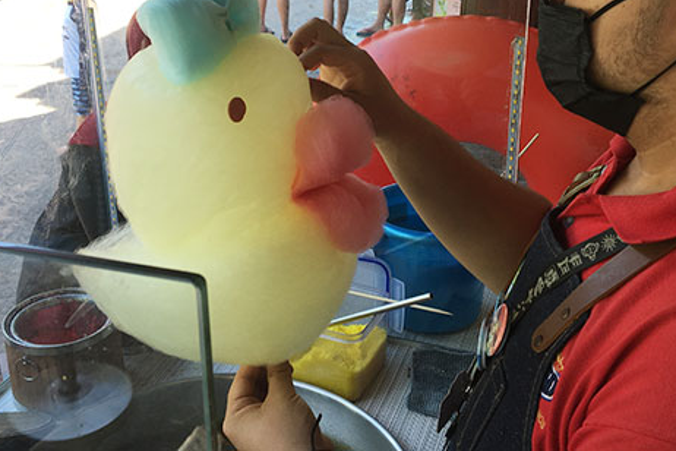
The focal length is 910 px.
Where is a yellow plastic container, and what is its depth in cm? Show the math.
Location: (343, 360)
Endpoints: (296, 378), (385, 344)
Apparent size = √((385 - 296)² + (378 - 344)²) = 95 px
Physical size ≈ 10.2 cm
Distance = focal length · physical size / apparent size = 910 · 10.2 / 95 = 97.7 cm
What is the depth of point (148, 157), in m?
0.61
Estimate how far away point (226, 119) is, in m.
0.61
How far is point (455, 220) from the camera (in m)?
0.77
